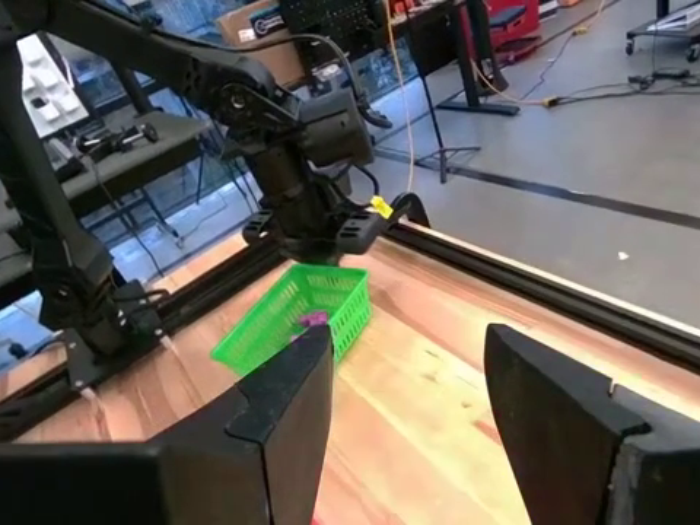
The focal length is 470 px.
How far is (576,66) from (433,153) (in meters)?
1.404

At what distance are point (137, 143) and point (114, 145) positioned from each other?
0.166ft

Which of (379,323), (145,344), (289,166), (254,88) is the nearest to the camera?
(254,88)

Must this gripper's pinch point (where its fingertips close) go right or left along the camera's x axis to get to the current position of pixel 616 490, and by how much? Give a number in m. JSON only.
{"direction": "right", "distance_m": 0.018}

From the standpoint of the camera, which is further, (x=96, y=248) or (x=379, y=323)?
(x=96, y=248)

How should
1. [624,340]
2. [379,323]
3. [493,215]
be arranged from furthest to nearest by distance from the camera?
[493,215] → [379,323] → [624,340]

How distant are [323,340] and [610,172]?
2407 millimetres

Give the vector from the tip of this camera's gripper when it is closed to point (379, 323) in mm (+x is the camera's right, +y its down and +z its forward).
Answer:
(18, 48, 409)

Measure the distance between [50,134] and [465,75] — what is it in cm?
261.9

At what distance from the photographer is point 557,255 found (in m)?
1.797

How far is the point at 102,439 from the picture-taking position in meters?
0.524

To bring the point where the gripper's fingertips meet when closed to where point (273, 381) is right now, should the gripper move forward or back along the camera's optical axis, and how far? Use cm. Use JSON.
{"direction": "back", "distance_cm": 3.3}

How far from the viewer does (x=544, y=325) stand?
43.1 cm

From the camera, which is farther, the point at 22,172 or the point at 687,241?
the point at 687,241

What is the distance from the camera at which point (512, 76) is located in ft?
11.870

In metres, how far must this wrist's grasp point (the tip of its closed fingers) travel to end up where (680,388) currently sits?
0.331

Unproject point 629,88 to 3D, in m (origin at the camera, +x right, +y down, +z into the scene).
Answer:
(1.700, -1.061, 2.775)

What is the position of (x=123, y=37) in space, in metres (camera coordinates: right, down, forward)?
(-0.199, -0.198, 0.421)

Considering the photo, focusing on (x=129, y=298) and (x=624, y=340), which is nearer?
(x=624, y=340)

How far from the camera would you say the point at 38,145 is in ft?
1.618

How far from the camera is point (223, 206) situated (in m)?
3.362

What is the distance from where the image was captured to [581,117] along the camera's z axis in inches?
105.54

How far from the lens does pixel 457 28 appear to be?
2.983 m

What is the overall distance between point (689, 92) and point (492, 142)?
106.6cm

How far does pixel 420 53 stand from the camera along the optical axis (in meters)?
3.408

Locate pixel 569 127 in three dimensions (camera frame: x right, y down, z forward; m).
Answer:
(1.256, -0.771, 2.632)

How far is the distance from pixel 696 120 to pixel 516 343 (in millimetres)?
2819
